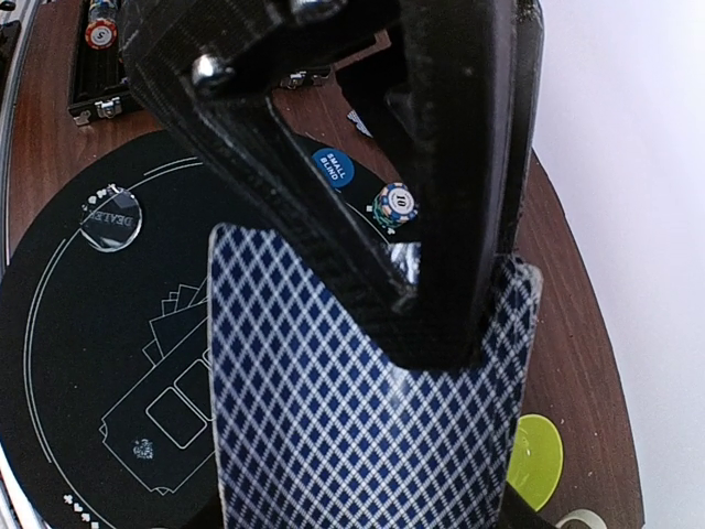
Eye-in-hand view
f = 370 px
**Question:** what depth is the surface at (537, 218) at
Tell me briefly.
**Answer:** Approximately 48.9 centimetres.

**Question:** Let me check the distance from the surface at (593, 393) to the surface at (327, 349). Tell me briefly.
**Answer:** About 53.5 centimetres, straight-line.

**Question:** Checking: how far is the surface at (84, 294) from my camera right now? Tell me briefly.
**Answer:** Somewhere near 26.8 centimetres.

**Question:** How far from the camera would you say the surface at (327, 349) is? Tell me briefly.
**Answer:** About 6.5 centimetres.

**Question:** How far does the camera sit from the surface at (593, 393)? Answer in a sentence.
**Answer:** The surface at (593, 393) sits about 43.7 centimetres away.

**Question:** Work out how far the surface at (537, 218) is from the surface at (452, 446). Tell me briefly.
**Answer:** Close to 49.8 centimetres.

